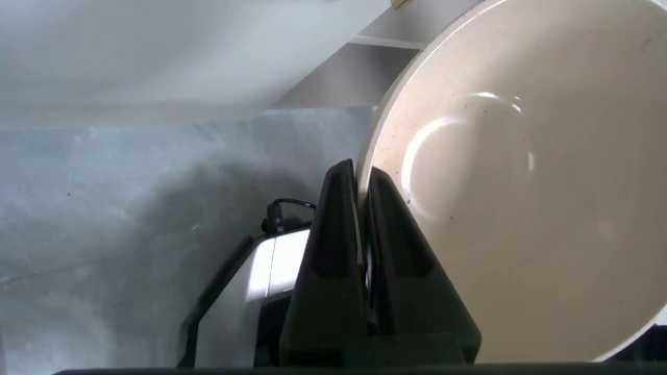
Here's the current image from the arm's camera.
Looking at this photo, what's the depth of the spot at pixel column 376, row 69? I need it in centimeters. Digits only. 77.8
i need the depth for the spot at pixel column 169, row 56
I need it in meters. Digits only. 0.333
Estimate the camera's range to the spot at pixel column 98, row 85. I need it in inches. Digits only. 14.7
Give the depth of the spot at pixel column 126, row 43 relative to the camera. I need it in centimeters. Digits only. 29.5
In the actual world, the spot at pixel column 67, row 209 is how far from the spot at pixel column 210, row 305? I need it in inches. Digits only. 12.8
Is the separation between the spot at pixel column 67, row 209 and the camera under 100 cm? Yes
